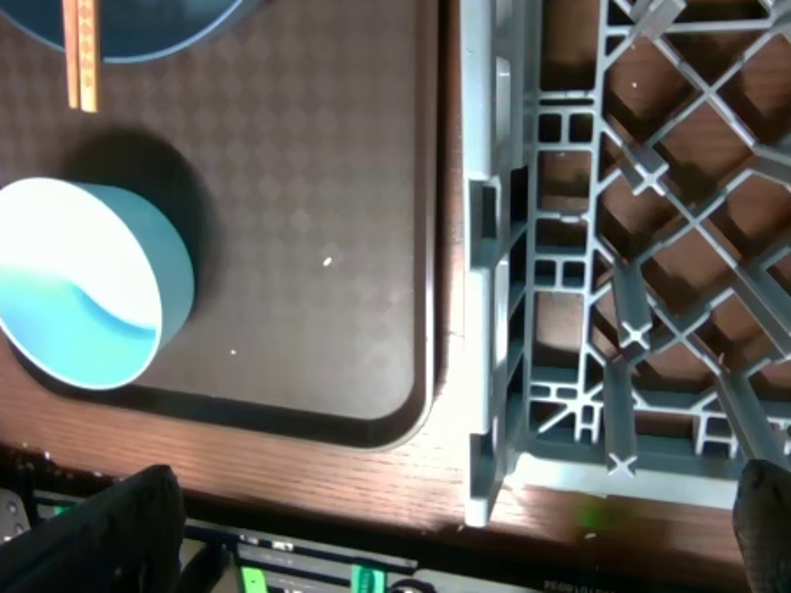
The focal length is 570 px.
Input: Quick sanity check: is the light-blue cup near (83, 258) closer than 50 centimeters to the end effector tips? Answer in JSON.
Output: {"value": true}
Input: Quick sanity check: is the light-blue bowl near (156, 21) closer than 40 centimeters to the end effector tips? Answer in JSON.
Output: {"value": true}
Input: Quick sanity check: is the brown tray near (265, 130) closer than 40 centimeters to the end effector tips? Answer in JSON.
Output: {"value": true}
